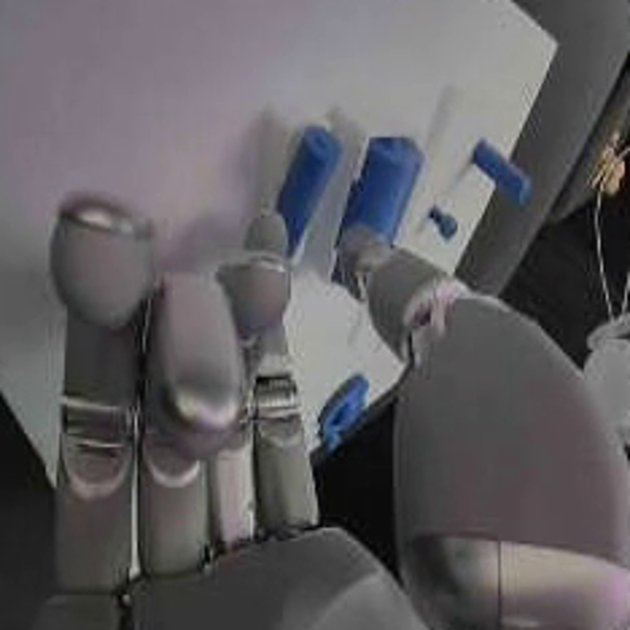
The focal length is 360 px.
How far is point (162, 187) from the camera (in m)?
0.11
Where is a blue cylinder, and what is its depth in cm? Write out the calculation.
Location: (391, 165)
Edges: (355, 179), (408, 198)
Span in pixels = √((408 − 355)² + (198 − 179)²) = 56 px
Physical span ≈ 2.3 cm
Depth = focal length × physical span / span in pixels = 360 × 2.3 / 56 = 14.8 cm
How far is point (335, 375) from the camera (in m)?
0.31
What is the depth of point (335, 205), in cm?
17.4
